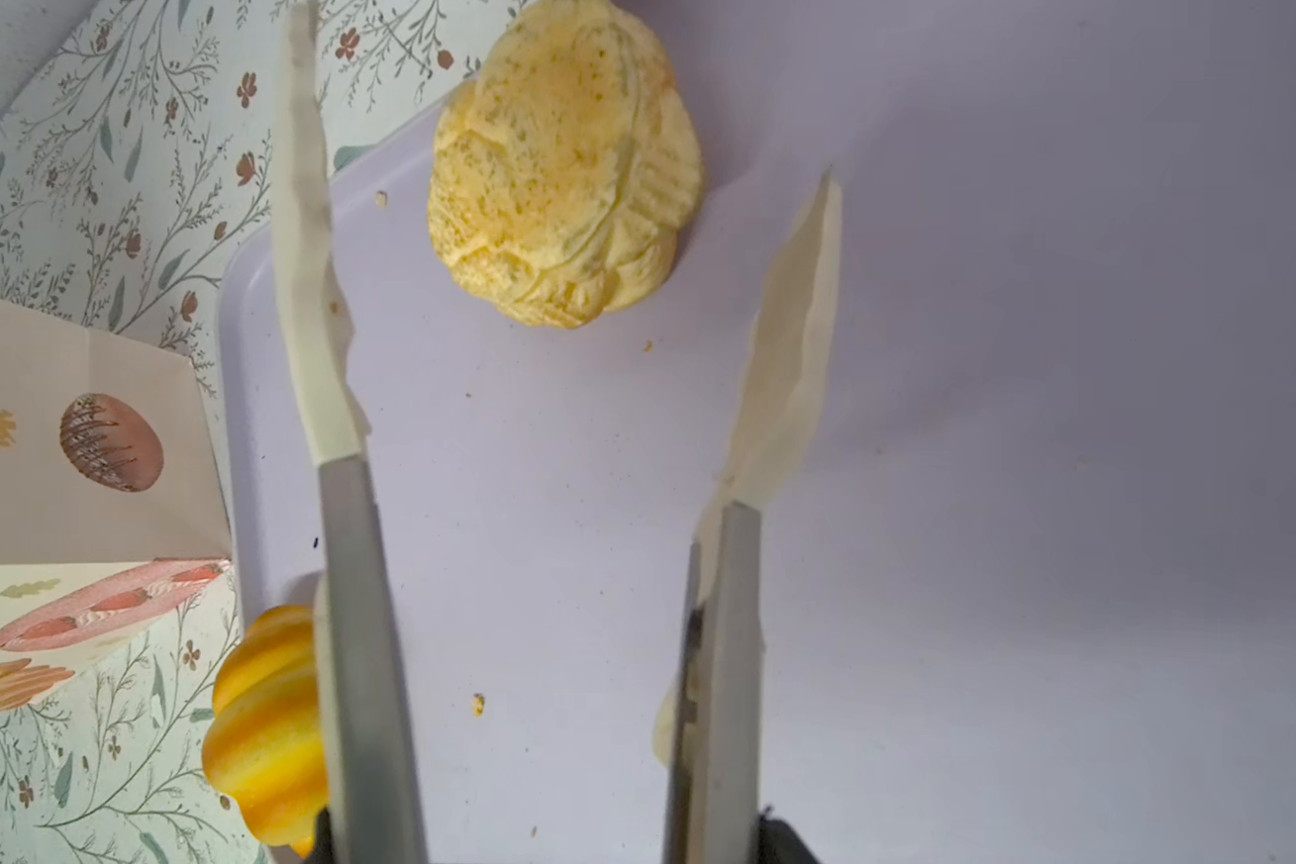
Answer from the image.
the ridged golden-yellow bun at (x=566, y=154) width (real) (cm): 7.9
